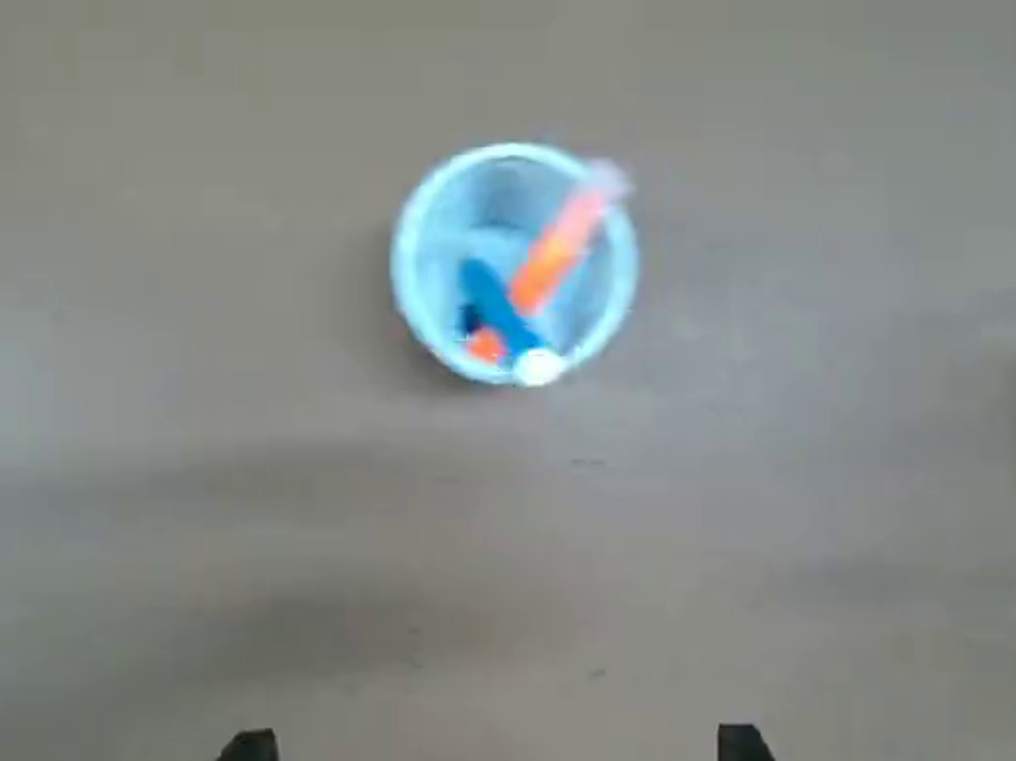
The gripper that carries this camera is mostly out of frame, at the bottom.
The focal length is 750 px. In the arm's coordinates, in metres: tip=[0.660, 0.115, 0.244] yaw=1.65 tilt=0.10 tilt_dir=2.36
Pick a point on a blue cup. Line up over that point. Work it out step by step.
Blue cup: pixel (486, 204)
Spot straight below the gripper: (497, 550)
Error right in the image ≈ -0.003 m
Error up in the image ≈ 0.159 m
Image right, in the arm's axes = (cos(yaw), sin(yaw)) = (cos(1.65), sin(1.65)) = (-0.079, 0.997)
Image up, in the arm's axes = (-sin(yaw), cos(yaw)) = (-0.997, -0.079)
Move = error right × image right + error up × image up = -0.003 × (-0.079, 0.997) + 0.159 × (-0.997, -0.079) = (-0.158, -0.016) m
New position = tip + move = (0.660, 0.115) + (-0.158, -0.016) = (0.502, 0.099) m
Distance to move = √((-0.158)² + (-0.016)²) = 0.159 m
Already lined up (within 0.02 m)? 0.159 ≥ 0.02, so no
